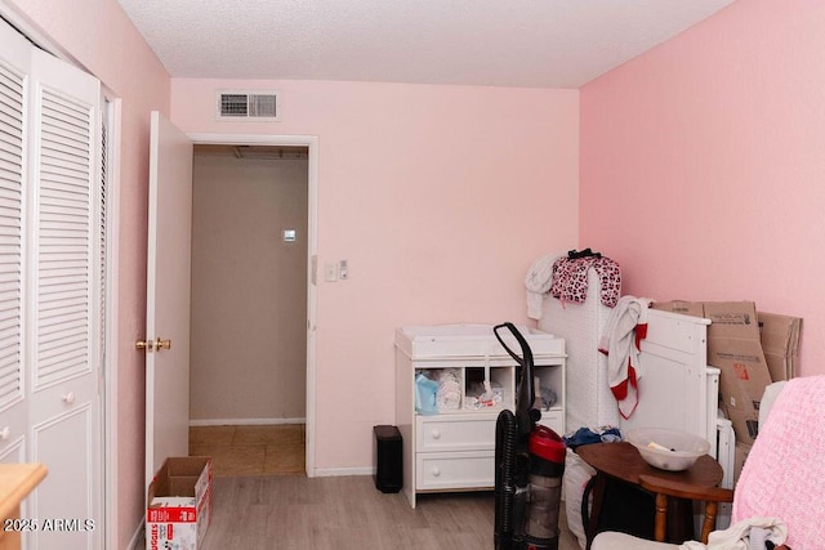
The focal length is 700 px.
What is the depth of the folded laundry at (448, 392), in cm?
383.8
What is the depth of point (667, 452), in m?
2.701
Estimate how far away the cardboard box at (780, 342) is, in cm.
260.4
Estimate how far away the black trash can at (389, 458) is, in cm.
400.8
